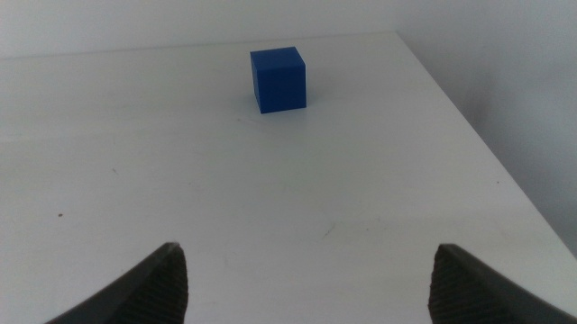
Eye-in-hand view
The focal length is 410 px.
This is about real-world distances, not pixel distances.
Q1. For the log: distance between pixel (58, 295) and pixel (51, 277)?
A1. about 0.7 inches

Q2. Give me the depth of pixel (270, 152).
A2. about 15.4 inches

Q3. Give me the range from the camera to pixel (178, 38).
A3. about 24.1 inches

Q4. Could you estimate how far pixel (407, 269) is from the camera?
A4. about 10.8 inches

Q5. quick q: pixel (492, 185) under 9.2 inches from the cam?
A5. nope

Q6. Which object has the greater depth, pixel (58, 295) or pixel (91, 74)?
A6. pixel (91, 74)

Q7. What is the distance between the camera and pixel (51, 277)?
A7. about 11.1 inches

Q8. Estimate, in the real 3D scene, the distance from pixel (492, 185) to pixel (178, 38).
A8. about 18.8 inches

